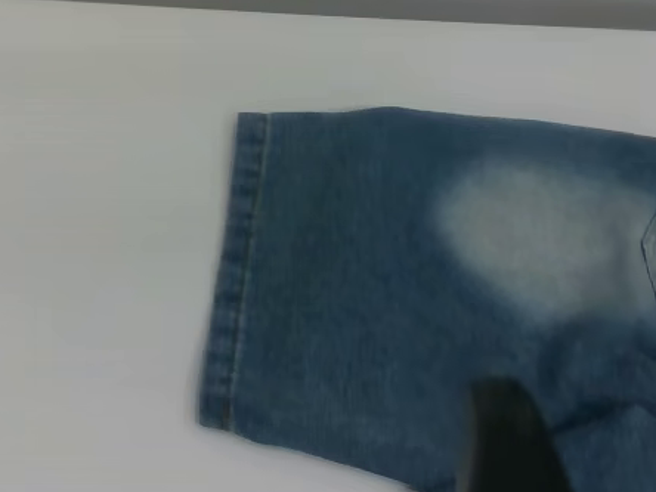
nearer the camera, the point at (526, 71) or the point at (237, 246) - The point at (237, 246).
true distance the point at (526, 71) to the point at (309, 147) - 16 centimetres.
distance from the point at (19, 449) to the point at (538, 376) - 26 centimetres.
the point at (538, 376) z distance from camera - 47 centimetres.
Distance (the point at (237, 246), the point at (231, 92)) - 10 centimetres.
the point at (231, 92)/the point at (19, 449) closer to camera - The point at (19, 449).
